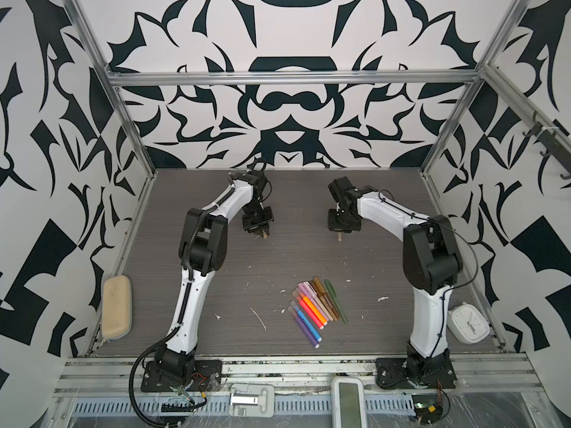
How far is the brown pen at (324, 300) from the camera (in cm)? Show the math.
Opposite edges: (310, 280), (338, 320)
True size ≈ 13.8 cm
Size in the image = √((338 - 310)² + (320 - 280)²) = 49 px
Focal length ≈ 290 px
Distance from the camera = focal length × true size / size in the image = 290 × 13.8 / 49 = 81.7 cm
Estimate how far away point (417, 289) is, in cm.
57.3
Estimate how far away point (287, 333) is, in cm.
82.6
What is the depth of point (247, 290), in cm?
90.6
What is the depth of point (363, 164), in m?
1.263
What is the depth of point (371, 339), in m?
0.812
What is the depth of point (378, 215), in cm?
67.1
